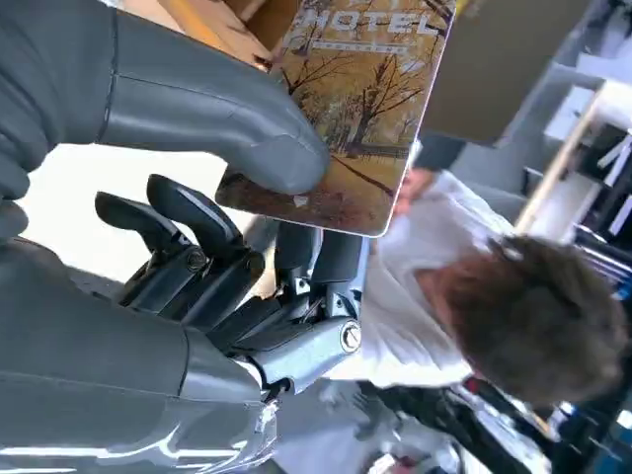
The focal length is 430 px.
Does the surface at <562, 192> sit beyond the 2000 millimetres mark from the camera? Yes
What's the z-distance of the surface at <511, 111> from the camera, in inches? Roughly 14.5 inches
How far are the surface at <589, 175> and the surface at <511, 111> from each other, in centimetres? Roughly 275.2 centimetres
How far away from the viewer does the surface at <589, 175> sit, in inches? Roughly 103.7 inches
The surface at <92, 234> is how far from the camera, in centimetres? Roughly 40.7 centimetres
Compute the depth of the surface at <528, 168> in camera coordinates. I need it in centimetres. Roughly 248.2 centimetres
